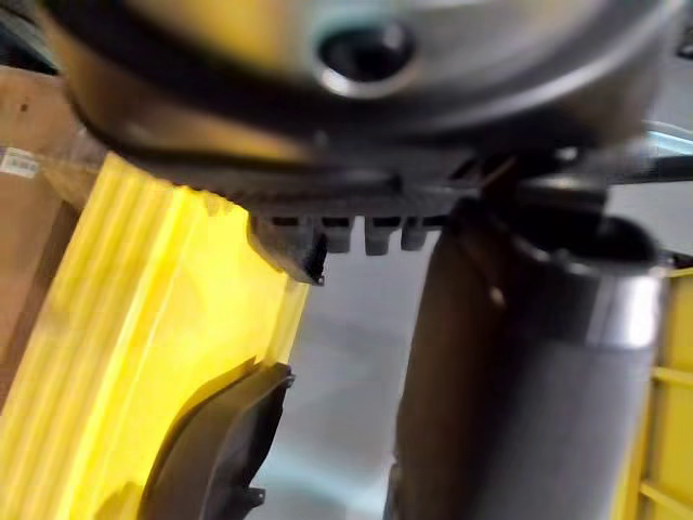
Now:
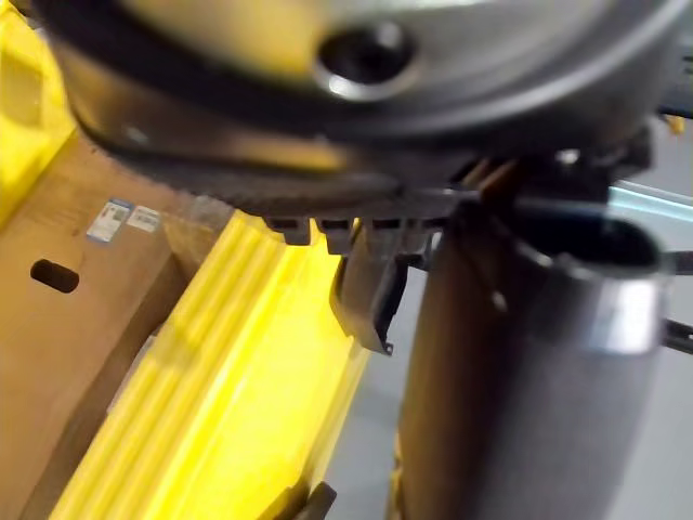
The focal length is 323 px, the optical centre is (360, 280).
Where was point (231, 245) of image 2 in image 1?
[111, 188]
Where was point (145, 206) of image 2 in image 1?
[17, 147]
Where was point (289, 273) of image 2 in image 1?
[186, 214]
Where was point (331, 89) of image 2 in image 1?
moved
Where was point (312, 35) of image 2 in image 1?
moved
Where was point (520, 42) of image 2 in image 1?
moved
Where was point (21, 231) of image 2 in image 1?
out of view
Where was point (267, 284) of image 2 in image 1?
[161, 227]
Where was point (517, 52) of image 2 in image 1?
moved
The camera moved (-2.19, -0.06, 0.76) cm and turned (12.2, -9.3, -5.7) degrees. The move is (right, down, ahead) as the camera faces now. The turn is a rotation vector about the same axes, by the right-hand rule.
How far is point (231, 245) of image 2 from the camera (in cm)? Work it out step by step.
Match in image 1: (111, 188)
Lens distortion: small
Without the rotation = (111, 188) rotated by (-12.2, 9.3, 5.7) degrees = (199, 246)
Shift in x = 199 - 231 = -32 px
Pixels from centre = 199 - 360 = -161 px
Depth = (focal length * move right - pixels from centre * move ahead) / shift = (323 * (-2.19) - (-161) * 0.76) / (-32) = (-707.37 - (-122.36)) / (-32) = -585.01 / (-32) = 18.3 cm
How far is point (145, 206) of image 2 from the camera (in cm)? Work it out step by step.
Match in image 1: (17, 147)
Lens distortion: too large to triangulate
Depth by eye ~ 42.4 cm
